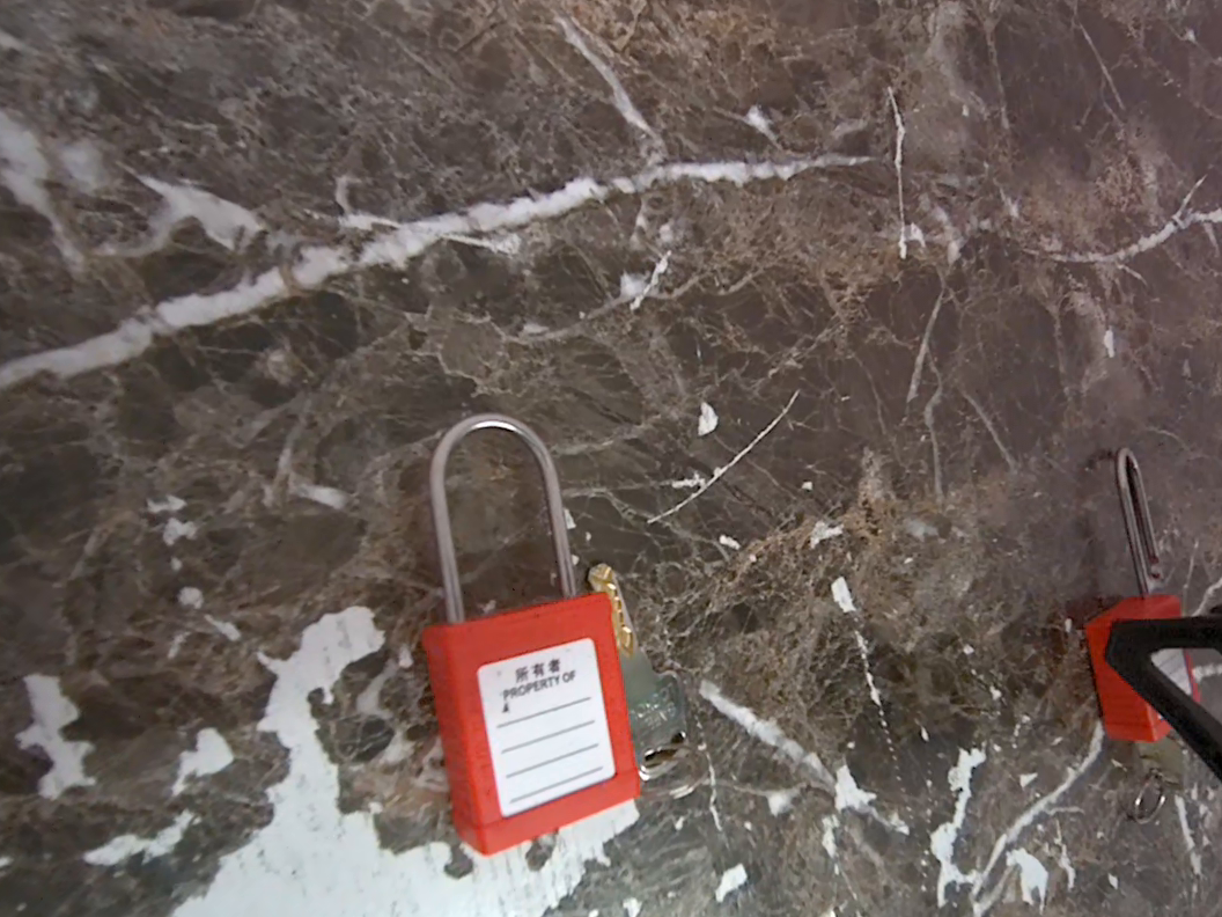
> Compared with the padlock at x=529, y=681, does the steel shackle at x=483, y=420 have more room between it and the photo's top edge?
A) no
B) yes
A
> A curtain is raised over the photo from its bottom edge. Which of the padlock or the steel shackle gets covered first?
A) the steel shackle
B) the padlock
B
